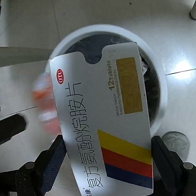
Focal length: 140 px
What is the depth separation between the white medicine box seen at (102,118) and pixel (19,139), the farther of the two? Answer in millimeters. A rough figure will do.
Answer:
Roughly 739 mm farther from the camera.
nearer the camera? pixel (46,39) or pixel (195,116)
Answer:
Pixel (195,116) is closer.
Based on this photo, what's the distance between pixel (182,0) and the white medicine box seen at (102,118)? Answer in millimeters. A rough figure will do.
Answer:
They're about 520 mm apart.
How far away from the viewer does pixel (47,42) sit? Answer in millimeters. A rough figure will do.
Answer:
593 mm, roughly.
